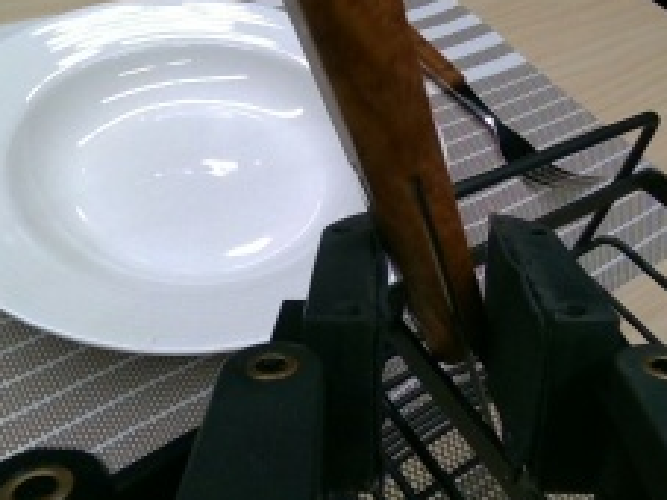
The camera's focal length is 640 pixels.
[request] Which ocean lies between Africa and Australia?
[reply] The Indian Ocean lies between Africa and Australia.
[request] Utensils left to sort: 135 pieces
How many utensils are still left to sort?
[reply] There are 135 pieces left to sort.
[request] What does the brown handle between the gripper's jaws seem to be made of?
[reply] Wood
[request] How far back from the lens is the spot at pixel (180, 342) in cm? A rough figure will do. Leave out the unit.
[reply] 21
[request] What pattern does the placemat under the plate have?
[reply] It has white stripes on a woven grey-brown background.
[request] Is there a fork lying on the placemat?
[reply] Yes, there is.
